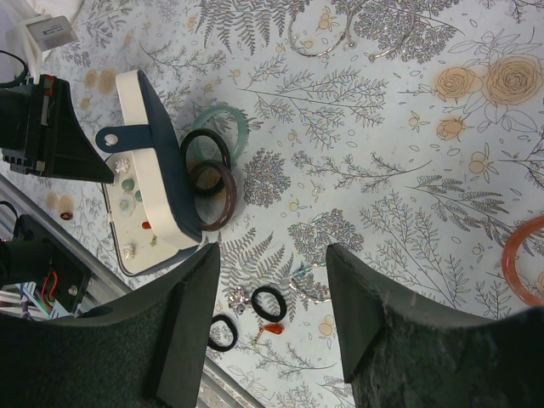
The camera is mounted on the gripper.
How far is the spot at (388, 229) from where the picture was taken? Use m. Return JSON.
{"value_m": 0.295}
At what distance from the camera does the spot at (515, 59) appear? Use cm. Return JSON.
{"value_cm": 25.9}
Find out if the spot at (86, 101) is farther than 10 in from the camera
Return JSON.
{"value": true}
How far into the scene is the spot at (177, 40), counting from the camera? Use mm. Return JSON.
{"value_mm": 426}
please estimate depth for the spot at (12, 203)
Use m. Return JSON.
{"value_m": 0.579}
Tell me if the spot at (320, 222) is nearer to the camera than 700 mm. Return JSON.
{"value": true}
